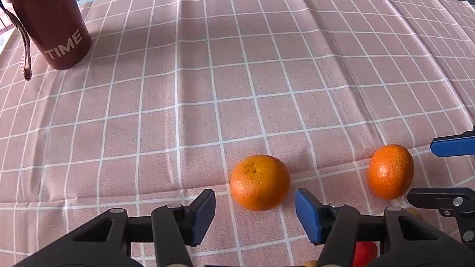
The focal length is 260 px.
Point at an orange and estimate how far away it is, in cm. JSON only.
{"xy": [260, 180], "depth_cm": 18.3}
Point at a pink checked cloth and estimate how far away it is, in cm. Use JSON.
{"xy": [195, 77], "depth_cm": 26.8}
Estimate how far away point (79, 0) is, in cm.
104.0
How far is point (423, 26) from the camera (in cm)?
35.9
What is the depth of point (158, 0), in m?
0.341
